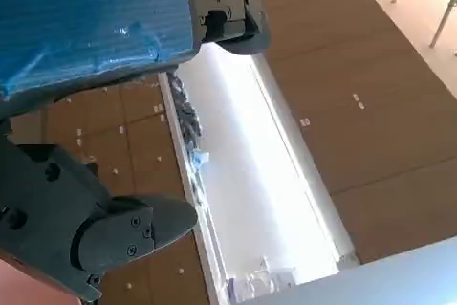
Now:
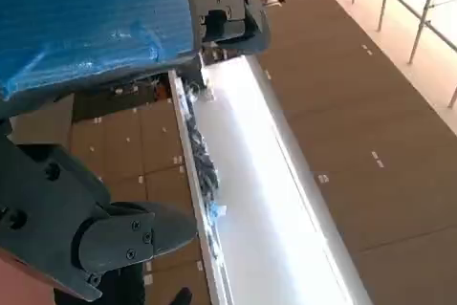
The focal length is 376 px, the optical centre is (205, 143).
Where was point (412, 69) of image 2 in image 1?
[396, 8]
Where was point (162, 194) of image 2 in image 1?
[144, 144]
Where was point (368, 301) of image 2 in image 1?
[347, 238]
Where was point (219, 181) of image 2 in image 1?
[201, 128]
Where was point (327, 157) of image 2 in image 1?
[309, 101]
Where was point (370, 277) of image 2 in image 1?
[349, 216]
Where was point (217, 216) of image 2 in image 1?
[200, 163]
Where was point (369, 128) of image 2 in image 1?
[351, 70]
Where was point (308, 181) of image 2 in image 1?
[290, 126]
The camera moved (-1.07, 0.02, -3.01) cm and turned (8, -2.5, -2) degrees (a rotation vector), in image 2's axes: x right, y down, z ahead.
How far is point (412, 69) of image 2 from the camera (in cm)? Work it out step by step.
In image 1: (396, 8)
Lens distortion: small
Corrected for the turn = (396, 8) rotated by (-8, 2.5, 2) degrees = (413, 69)
Parallax in x = 413 − 412 = 1 px, too small to triangulate
Estimated depth ≈ 325.6 cm
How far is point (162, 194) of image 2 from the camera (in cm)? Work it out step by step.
In image 1: (144, 144)
Lens distortion: small
Corrected for the turn = (144, 144) rotated by (-8, 2.5, 2) degrees = (159, 195)
Parallax in x = 159 − 162 = -3 px, too small to triangulate
Estimated depth ≈ 228.5 cm
